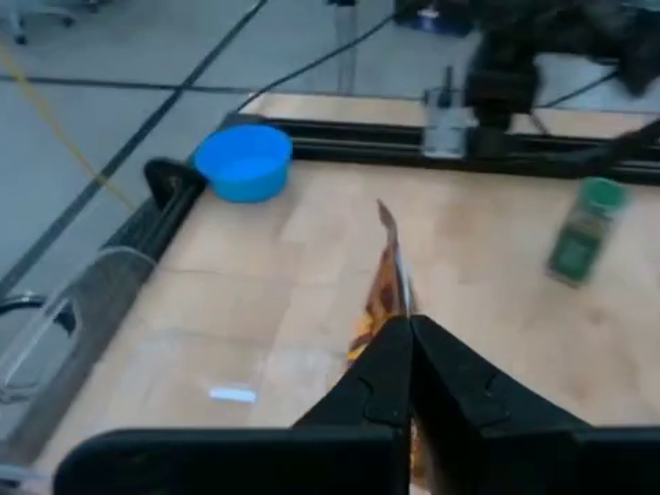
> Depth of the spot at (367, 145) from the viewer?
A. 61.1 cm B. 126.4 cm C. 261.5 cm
A.
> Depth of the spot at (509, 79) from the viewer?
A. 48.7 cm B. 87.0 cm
A.
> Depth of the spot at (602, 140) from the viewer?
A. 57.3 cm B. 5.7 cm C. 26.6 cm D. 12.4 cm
A.
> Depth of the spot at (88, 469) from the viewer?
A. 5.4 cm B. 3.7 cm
B.
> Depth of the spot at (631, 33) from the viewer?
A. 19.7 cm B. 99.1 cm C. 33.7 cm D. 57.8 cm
C.
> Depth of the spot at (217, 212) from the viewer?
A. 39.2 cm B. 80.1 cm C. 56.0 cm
C.
